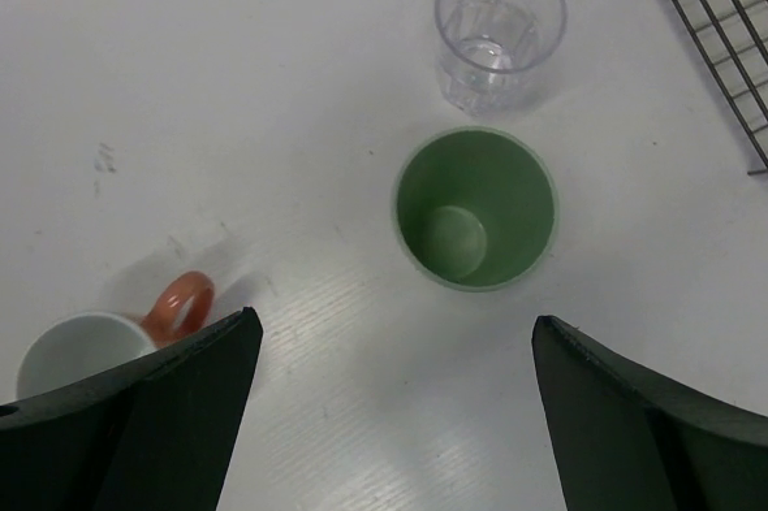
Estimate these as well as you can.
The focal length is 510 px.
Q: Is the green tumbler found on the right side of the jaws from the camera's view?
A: Yes.
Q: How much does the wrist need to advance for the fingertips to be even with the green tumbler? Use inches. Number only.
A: 7.5
